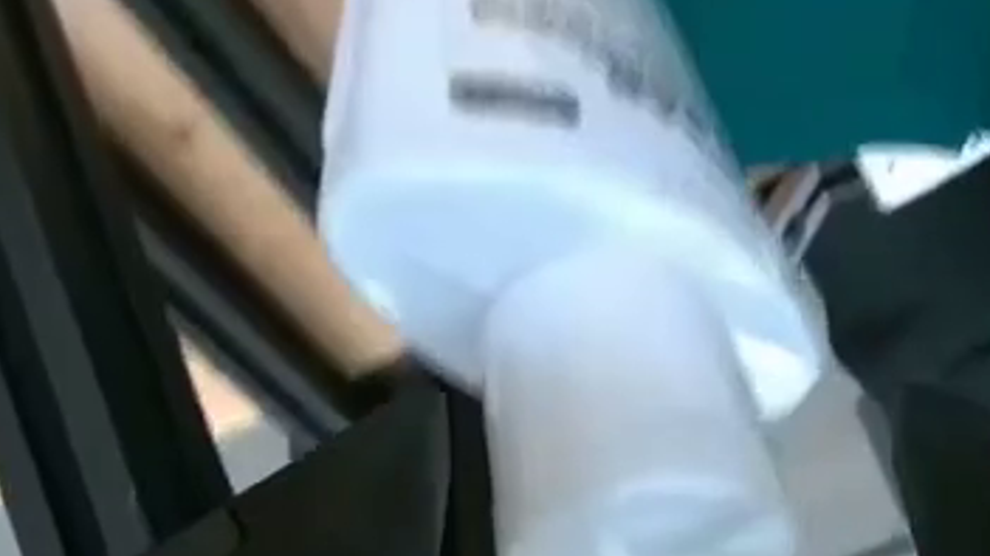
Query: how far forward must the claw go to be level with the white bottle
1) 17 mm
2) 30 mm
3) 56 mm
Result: 1
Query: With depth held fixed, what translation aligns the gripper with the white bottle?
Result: Left: 16 mm; up: 19 mm
